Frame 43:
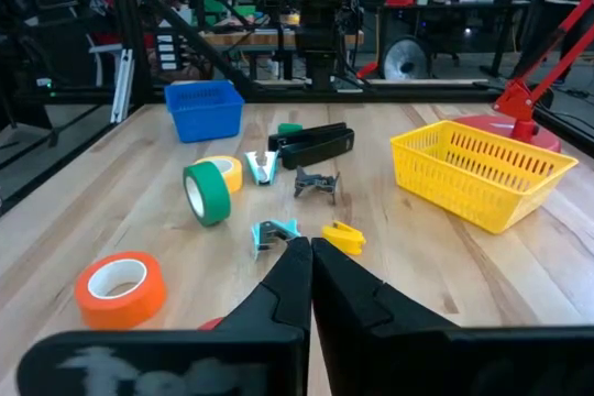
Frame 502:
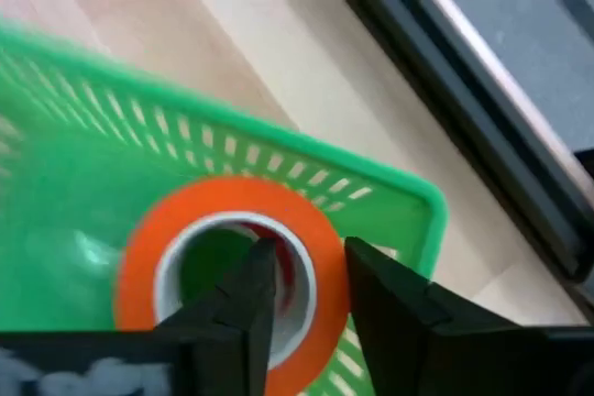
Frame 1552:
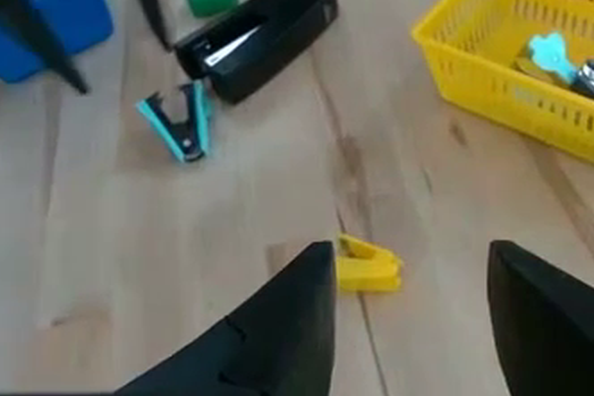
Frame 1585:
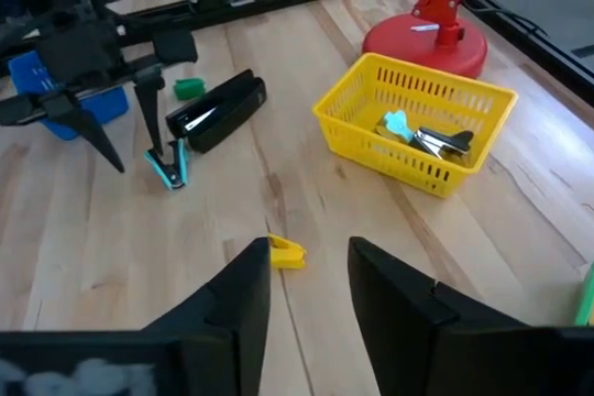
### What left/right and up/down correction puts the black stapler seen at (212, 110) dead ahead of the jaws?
left by 9.0 cm, then up by 0.5 cm

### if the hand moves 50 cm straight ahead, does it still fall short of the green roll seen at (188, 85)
no

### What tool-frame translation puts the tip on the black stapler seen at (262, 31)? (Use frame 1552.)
left by 8.5 cm, then up by 0.7 cm, then forward by 31.3 cm

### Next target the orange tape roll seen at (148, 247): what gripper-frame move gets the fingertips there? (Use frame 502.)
left by 4.7 cm, then up by 0.9 cm, then back by 1.1 cm

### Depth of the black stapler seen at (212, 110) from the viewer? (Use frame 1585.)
40.0 cm

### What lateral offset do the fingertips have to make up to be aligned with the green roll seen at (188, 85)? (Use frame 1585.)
left by 13.2 cm

